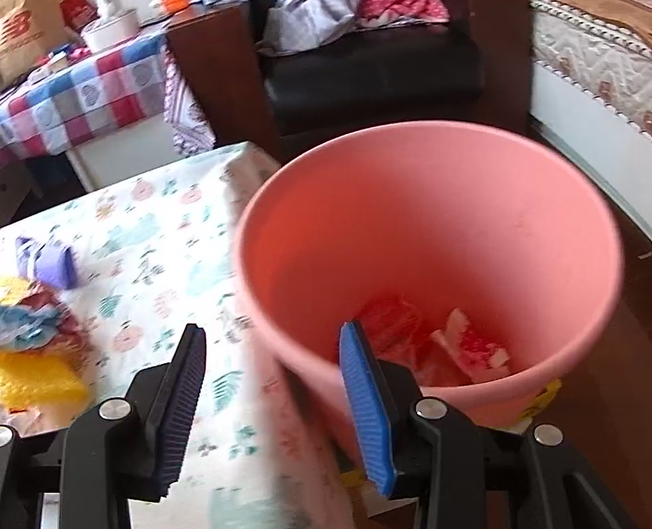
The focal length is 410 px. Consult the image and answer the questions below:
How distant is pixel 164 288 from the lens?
0.27m

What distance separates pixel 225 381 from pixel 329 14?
0.96 metres

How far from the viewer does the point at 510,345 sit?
13.45 inches

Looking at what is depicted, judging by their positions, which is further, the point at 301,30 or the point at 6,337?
the point at 301,30

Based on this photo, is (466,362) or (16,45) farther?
(16,45)

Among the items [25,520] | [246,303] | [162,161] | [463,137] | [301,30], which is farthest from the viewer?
[162,161]

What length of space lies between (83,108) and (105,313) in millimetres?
860

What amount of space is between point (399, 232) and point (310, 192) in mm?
94

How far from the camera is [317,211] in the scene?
298 mm

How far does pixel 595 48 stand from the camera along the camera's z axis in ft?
2.20

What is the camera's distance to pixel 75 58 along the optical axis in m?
0.90

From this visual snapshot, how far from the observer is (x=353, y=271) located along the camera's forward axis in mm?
345

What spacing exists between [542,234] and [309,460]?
0.725 feet

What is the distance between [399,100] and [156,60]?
0.60 m

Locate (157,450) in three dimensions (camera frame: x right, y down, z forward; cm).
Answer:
(-3.2, 3.8, 7.0)

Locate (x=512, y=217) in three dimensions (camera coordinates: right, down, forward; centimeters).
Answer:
(14.7, -3.4, 29.4)

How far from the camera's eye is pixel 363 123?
966 millimetres

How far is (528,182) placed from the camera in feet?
0.88

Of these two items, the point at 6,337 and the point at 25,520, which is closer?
the point at 25,520

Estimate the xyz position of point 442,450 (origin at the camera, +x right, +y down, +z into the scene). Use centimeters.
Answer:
(2.3, 3.6, 7.0)

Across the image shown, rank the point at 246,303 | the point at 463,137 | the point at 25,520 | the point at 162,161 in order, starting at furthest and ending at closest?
the point at 162,161
the point at 463,137
the point at 246,303
the point at 25,520

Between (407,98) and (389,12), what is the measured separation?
0.28m

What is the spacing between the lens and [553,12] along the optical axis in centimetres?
74.8
